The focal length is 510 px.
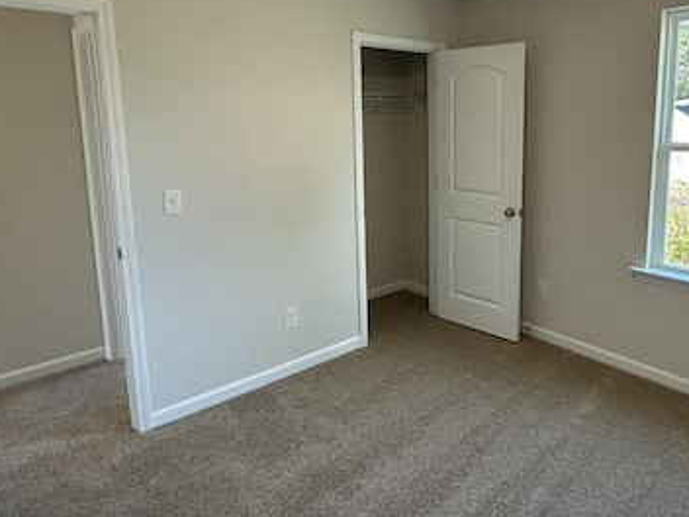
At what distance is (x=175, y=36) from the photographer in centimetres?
254

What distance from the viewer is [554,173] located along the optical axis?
3126 mm

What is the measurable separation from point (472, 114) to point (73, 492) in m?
2.90

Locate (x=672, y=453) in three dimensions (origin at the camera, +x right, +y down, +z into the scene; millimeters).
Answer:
(1522, 892, 2283)

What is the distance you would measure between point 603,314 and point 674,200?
831mm

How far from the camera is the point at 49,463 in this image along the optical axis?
8.85 feet

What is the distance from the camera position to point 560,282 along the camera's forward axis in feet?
10.7

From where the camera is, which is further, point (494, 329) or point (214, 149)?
point (494, 329)

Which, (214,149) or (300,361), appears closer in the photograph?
(214,149)

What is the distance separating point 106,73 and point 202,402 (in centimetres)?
173

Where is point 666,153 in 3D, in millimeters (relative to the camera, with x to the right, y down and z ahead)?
(1813, -585, 2571)

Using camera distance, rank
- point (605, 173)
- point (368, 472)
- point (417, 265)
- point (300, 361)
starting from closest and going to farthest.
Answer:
point (368, 472) → point (605, 173) → point (300, 361) → point (417, 265)

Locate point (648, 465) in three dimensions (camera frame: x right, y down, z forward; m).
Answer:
(1.37, 0.91, 2.23)

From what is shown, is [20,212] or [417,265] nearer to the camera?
[20,212]

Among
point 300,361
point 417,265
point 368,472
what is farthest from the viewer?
point 417,265

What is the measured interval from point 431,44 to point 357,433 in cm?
255

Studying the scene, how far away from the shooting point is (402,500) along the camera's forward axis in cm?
222

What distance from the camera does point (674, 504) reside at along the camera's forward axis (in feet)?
6.60

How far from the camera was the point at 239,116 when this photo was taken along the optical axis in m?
2.81

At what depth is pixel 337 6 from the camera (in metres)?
2.97

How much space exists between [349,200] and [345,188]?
8 cm

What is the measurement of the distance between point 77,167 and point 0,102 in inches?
19.9

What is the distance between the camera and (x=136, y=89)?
251 cm
